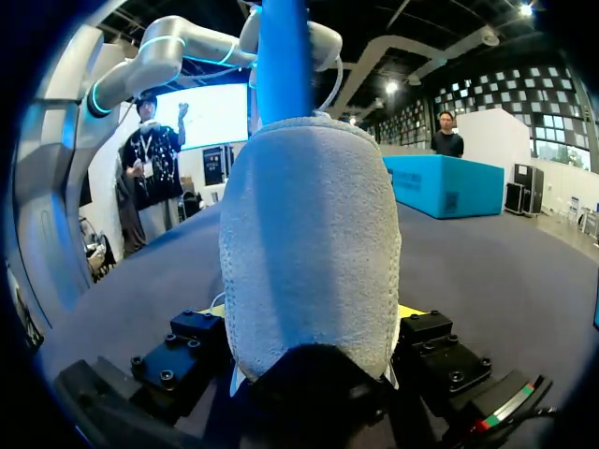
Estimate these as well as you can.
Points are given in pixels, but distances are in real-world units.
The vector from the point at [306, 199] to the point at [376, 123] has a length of 7.68 meters.
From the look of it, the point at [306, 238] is 0.06 meters from the camera.
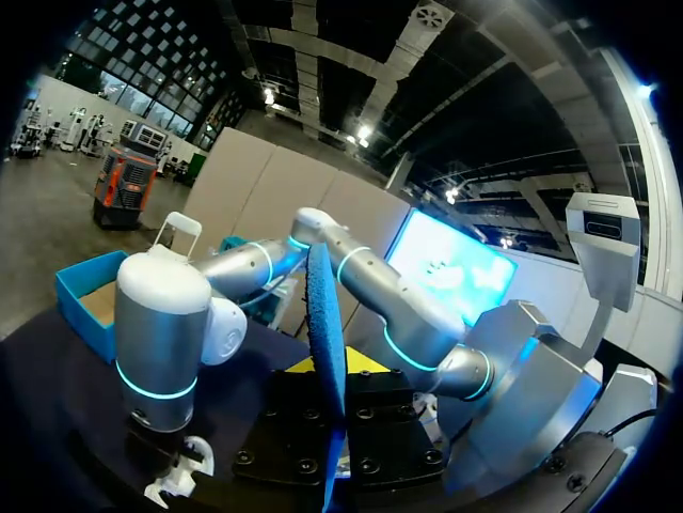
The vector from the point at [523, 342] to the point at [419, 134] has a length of 5.80 meters.
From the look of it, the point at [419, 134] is 4.76 meters from the camera.
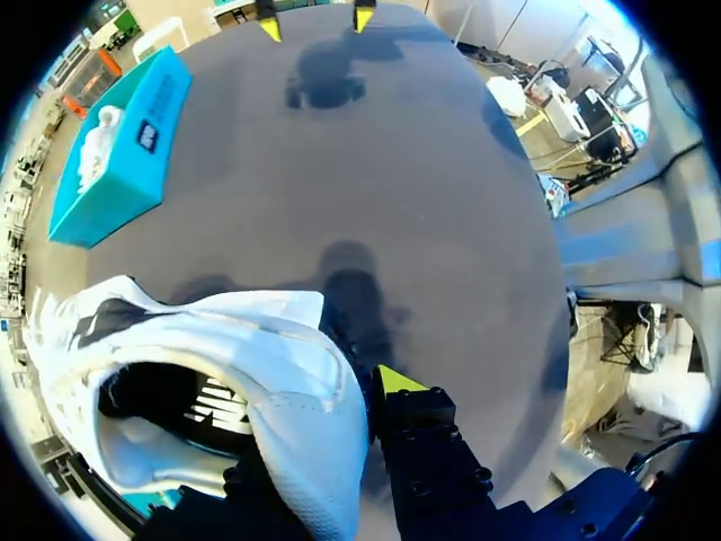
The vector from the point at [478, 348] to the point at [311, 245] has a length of 0.26 meters.
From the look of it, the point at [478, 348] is 0.28 meters from the camera.
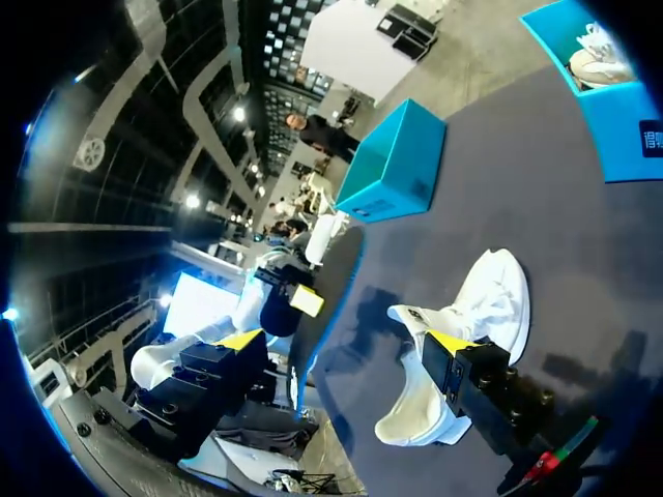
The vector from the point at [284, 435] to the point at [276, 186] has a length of 6.93 meters.
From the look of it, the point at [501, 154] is 0.31 meters from the camera.
